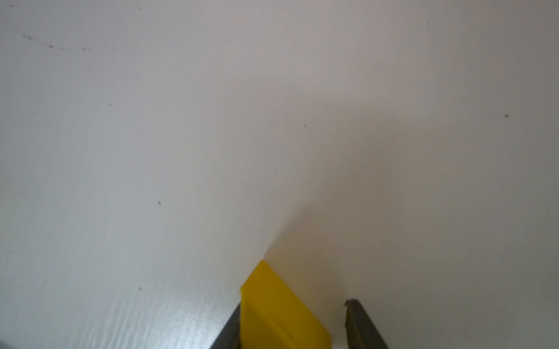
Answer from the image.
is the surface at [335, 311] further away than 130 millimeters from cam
No

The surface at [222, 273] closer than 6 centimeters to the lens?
No

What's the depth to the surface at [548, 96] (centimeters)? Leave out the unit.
9.3

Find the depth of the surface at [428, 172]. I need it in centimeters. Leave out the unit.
9.6

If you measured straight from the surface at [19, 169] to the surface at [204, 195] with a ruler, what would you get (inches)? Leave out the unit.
3.3

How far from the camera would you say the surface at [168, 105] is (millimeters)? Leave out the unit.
108

